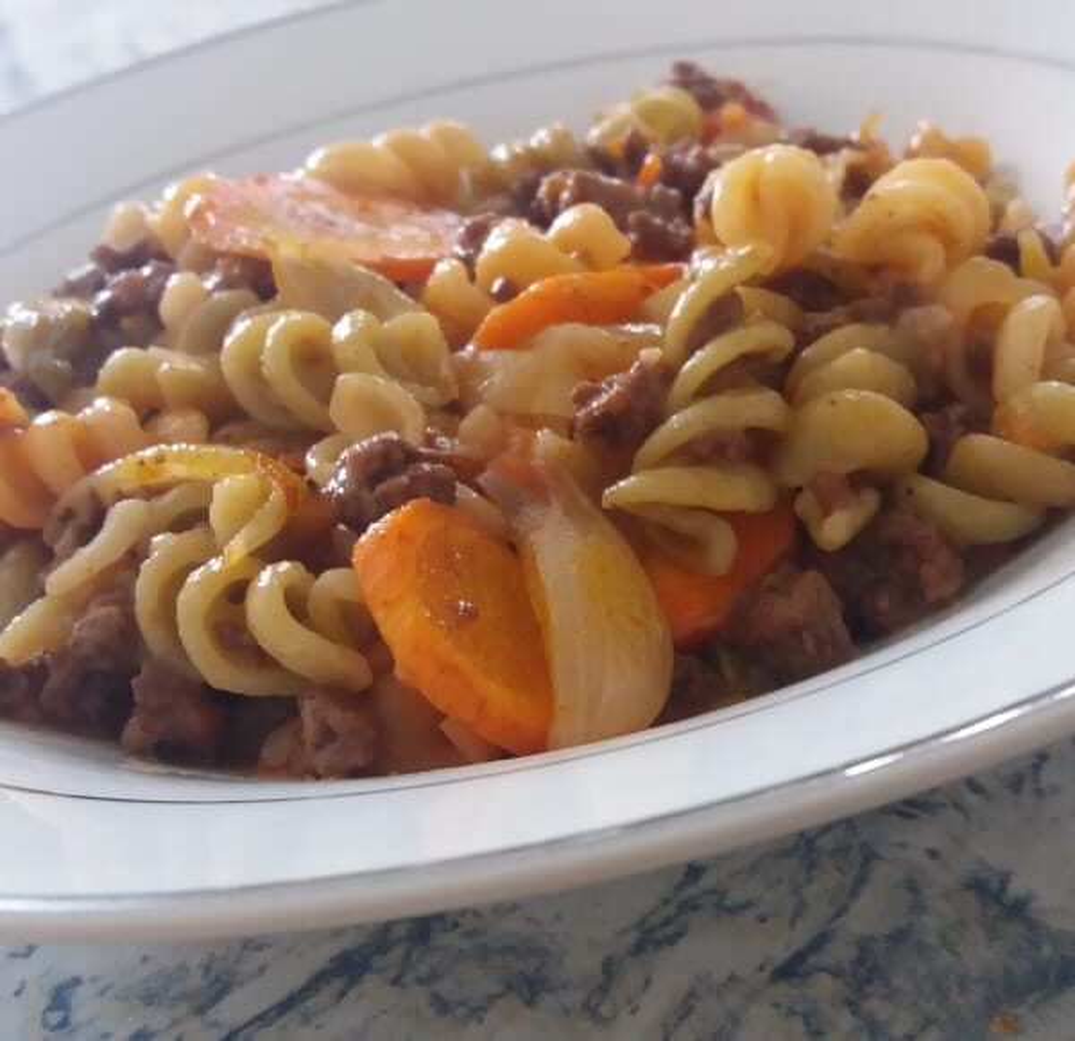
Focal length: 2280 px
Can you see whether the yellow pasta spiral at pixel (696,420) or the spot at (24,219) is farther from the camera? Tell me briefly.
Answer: The spot at (24,219) is the more distant one.
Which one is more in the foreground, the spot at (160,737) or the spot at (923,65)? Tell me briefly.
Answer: Should be the spot at (160,737).
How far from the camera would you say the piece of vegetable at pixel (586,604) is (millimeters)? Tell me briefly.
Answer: That's 245 mm.
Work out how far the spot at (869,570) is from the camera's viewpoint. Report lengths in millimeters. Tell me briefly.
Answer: Close to 259 mm.
